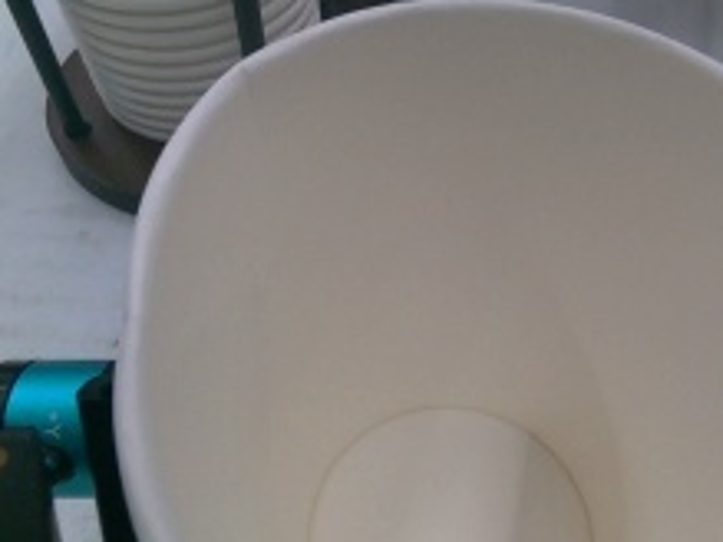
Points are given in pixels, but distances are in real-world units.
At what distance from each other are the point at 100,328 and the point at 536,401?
0.13 m

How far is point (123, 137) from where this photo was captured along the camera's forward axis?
0.23 metres

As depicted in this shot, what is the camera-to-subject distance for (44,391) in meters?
0.09

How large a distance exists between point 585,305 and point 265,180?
4.4cm

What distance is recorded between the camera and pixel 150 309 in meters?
0.06

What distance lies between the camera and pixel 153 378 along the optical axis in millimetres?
64

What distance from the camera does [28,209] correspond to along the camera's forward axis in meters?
0.23

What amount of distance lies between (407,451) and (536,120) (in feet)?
0.25

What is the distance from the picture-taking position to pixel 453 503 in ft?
0.42

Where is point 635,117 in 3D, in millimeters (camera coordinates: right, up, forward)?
(29, 16, 74)

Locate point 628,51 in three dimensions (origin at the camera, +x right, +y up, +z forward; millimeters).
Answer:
(27, 22, 72)

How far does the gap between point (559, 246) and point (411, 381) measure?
46mm

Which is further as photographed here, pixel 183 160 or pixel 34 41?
pixel 34 41

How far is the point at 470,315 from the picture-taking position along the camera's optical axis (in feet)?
0.34

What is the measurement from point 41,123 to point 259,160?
0.21 m

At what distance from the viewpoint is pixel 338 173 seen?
83mm

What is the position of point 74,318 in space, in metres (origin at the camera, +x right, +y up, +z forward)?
(-0.081, -0.014, 0.207)

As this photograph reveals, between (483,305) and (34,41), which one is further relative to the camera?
(34,41)

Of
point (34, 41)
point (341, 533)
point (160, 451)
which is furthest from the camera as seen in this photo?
point (34, 41)

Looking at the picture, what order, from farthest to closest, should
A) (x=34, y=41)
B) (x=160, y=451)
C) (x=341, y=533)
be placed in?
(x=34, y=41) > (x=341, y=533) > (x=160, y=451)

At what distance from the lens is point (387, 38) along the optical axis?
7.6cm

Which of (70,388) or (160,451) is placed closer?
(160,451)
